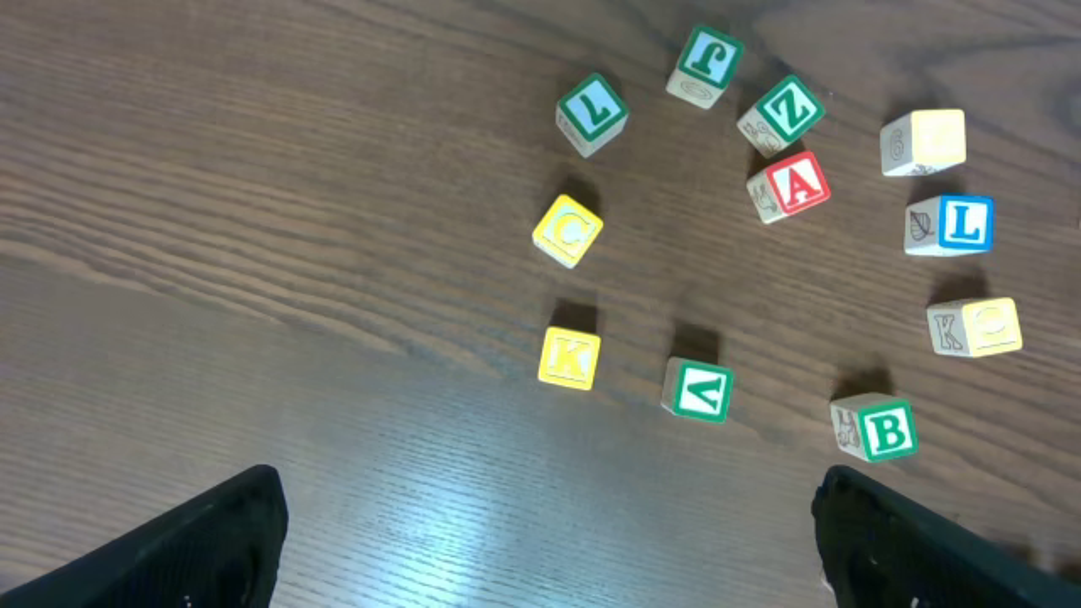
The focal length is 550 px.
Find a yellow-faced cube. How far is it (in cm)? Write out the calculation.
Pixel: (568, 228)
Opposite edges: (550, 254), (584, 207)
Span in the image = √((584 − 550)² + (254 − 207)²) = 58 px
True span ≈ 3.2 cm
Depth = focal length × true span ÷ span in the image = 550 × 3.2 ÷ 58 = 30.3 cm
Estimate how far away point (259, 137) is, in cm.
33.6
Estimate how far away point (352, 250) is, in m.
0.33
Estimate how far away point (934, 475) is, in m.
0.33
